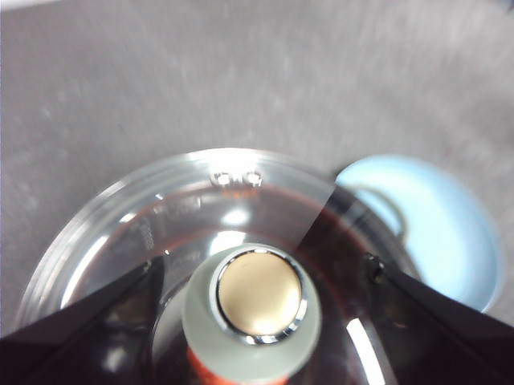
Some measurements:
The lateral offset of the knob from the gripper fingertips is 0.003 m to the left.
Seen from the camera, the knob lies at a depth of 0.169 m.
